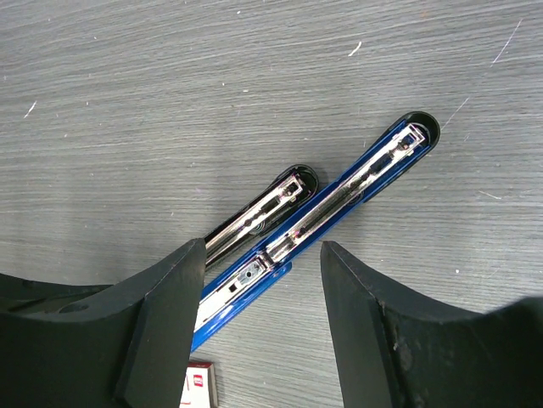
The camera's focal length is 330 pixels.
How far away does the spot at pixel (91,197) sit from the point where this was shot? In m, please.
0.332 metres
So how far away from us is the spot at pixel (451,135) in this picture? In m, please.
0.218 metres
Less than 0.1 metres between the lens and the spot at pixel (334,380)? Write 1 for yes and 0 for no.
0
